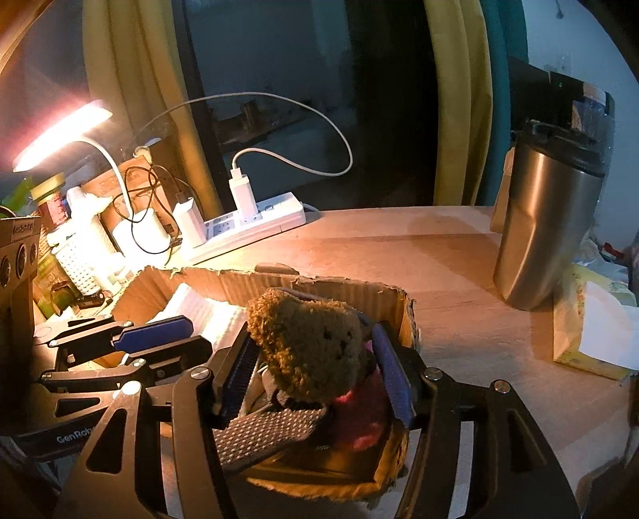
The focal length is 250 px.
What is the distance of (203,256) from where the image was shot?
326 millimetres

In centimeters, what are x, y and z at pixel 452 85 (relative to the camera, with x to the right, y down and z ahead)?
(38.0, -49.1, 47.5)

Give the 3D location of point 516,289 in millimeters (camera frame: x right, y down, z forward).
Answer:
(190, 27, 174)

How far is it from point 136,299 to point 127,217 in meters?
0.23

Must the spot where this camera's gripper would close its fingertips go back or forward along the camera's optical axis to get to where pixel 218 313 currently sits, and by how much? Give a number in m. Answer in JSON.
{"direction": "forward", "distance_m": 0.065}

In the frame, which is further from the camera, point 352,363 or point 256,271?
point 256,271

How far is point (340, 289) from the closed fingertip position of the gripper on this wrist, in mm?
42

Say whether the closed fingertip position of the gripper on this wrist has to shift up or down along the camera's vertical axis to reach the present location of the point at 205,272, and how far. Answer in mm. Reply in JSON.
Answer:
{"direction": "up", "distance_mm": 27}

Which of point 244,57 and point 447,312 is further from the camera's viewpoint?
point 244,57

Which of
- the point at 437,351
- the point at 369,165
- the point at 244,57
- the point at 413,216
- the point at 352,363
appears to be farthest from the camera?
the point at 369,165

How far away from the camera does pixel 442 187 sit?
696mm

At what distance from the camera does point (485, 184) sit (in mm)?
672

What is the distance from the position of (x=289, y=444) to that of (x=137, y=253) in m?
0.36

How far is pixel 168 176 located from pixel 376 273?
383 millimetres

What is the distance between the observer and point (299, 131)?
0.59m

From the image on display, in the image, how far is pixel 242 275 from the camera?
18.7 cm

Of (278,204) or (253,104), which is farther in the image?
(253,104)

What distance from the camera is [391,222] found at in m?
0.33

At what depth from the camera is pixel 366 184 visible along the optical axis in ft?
2.47

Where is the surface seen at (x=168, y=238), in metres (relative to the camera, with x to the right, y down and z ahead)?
(-0.259, -0.041, 0.377)

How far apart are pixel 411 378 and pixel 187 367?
121 mm

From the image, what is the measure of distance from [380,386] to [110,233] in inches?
20.12

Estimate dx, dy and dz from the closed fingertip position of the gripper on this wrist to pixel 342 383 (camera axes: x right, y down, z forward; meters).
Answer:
(0.011, 0.019, -0.027)

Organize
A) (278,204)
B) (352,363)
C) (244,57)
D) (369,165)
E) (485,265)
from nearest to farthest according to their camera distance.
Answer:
(352,363), (485,265), (278,204), (244,57), (369,165)

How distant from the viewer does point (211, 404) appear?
64mm

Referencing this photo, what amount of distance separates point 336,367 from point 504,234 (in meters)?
0.20

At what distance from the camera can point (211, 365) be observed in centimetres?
7.9
